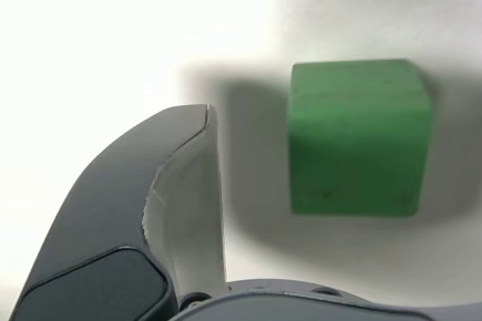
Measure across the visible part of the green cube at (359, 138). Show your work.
Physical size ≈ 3.9 cm
Opposite edges: (287, 138), (431, 138)
Size in pixels = 431 - 287 = 144 px
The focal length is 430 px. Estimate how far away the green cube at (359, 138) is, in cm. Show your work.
Distance from the camera = focal length · physical size / size in pixels = 430 · 3.9 / 144 = 11.6 cm
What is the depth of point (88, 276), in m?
0.070
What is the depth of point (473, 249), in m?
0.188
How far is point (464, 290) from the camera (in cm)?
20.2
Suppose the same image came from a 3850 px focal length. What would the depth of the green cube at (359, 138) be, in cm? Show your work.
Distance from the camera = focal length · physical size / size in pixels = 3850 · 3.9 / 144 = 104.3 cm
